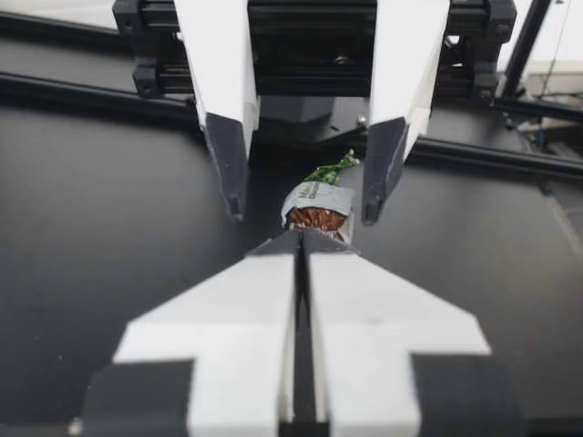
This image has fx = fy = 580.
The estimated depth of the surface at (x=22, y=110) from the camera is 59.6 cm.
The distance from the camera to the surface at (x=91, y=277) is 42.8 cm.
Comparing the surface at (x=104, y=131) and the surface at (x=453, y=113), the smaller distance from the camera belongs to the surface at (x=104, y=131).
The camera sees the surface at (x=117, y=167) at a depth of 54.3 cm.
